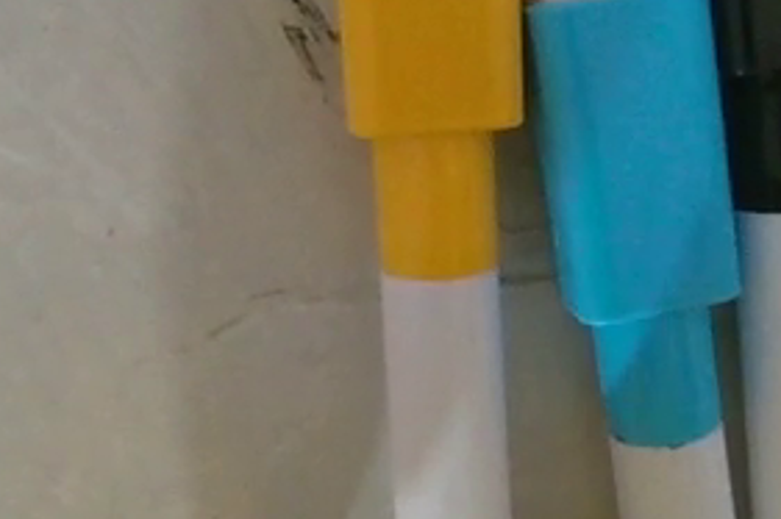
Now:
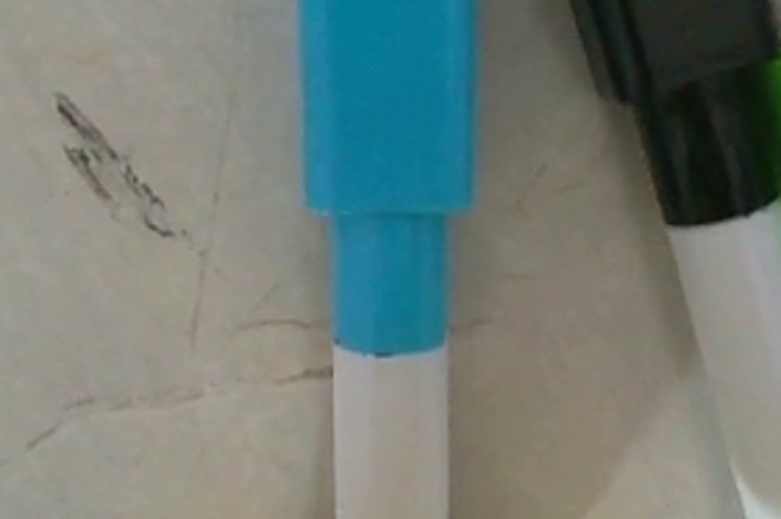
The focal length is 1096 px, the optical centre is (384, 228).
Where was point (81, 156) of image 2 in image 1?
[299, 35]
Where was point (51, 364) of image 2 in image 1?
[244, 250]
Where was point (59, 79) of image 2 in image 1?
out of view
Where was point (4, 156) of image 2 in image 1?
[218, 27]
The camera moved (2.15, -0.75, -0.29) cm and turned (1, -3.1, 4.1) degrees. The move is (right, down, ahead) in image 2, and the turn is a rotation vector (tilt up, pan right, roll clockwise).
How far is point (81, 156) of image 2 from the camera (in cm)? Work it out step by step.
In image 1: (299, 35)
Lens distortion: small
With the camera's turn undone = (299, 35) rotated by (-1, 3.1, -4.1) degrees = (346, 60)
Shift in x = 346 − 81 = 265 px
Pixels from centre = 346 − 384 = -38 px
Depth = (focal length × move right − pixels from centre × move ahead) / shift = (1096 × 2.15 − (-38) × (-0.29)) / 265 = (2356.4 − 11.02) / 265 = 2345.38 / 265 = 8.9 cm
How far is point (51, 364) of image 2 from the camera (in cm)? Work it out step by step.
In image 1: (244, 250)
Lens distortion: small
With the camera's turn undone = (244, 250) rotated by (-1, 3.1, -4.1) degrees = (306, 277)
Shift in x = 306 − 51 = 255 px
Pixels from centre = 306 − 384 = -78 px
Depth = (focal length × move right − pixels from centre × move ahead) / shift = (1096 × 2.15 − (-78) × (-0.29)) / 255 = (2356.4 − 22.62) / 255 = 2333.78 / 255 = 9.2 cm
